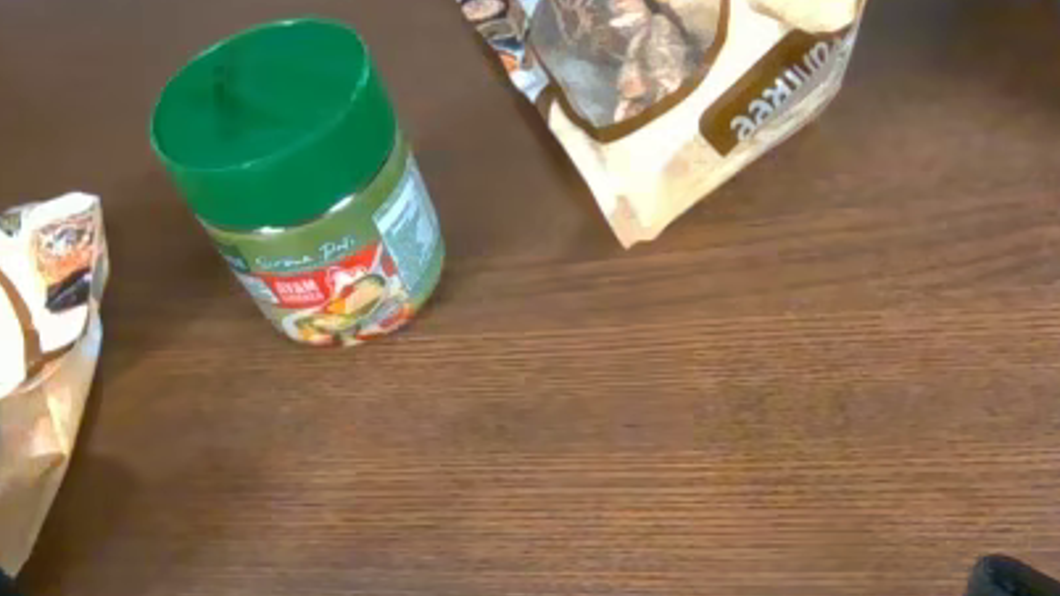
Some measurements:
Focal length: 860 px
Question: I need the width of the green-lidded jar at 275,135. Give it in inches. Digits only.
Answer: 2.4

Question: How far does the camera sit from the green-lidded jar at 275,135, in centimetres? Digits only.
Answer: 22.8

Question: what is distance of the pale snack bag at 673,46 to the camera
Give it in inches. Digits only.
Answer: 11.6

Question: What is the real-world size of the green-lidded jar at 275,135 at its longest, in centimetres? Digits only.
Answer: 10.0

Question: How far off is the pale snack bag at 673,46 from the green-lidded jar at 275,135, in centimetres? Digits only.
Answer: 14.2

